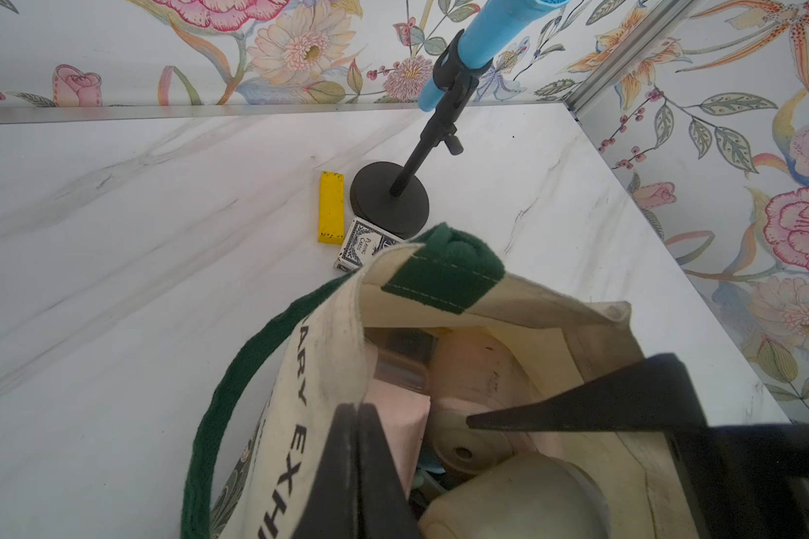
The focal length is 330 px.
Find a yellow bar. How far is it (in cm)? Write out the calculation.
Position in the image: (331, 181)
Edges: (330, 243), (333, 172)
Size in pixels = √((333 - 330)² + (243 - 172)²) = 71 px
Actual size ≈ 9.1 cm
Distance = focal length × actual size / size in pixels = 330 × 9.1 / 71 = 42.3 cm
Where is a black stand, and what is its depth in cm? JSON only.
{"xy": [386, 191], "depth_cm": 43.2}
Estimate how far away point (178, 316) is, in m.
0.31
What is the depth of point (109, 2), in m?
0.32
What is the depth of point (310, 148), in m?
0.45
